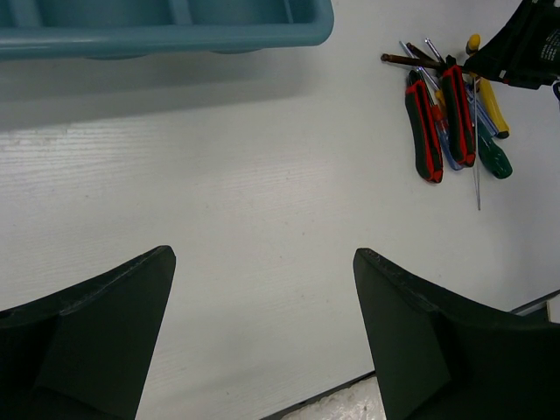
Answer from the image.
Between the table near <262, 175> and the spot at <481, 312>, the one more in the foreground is the spot at <481, 312>.
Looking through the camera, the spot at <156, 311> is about 13.0 cm away.
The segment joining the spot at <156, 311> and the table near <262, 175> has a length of 27.1 cm.
